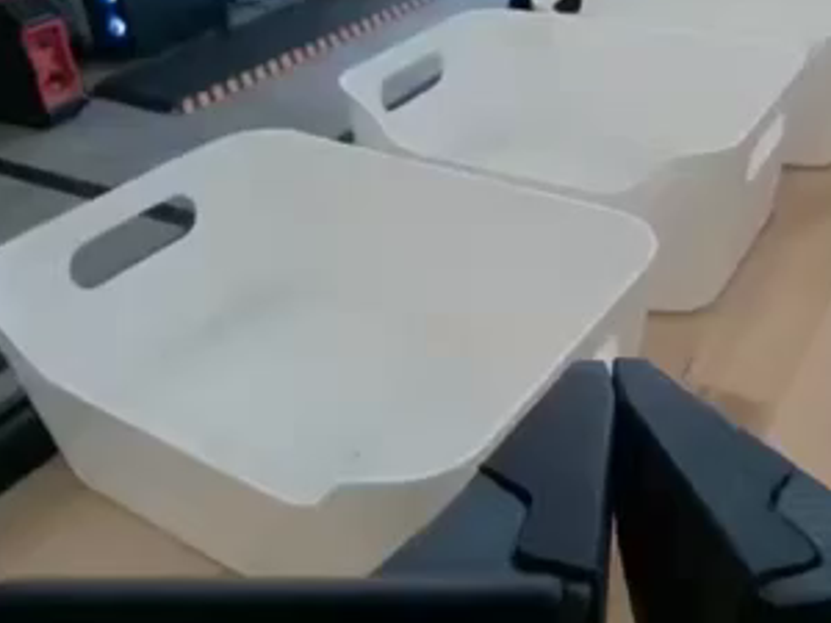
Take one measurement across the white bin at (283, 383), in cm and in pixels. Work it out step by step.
Actual span ≈ 18.5 cm
Edge pixels: (76, 472), (551, 196)
Span in pixels = √((551 − 76)² + (472 − 196)²) = 549 px
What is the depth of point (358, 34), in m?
3.229
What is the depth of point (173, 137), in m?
2.605
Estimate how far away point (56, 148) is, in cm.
259.4
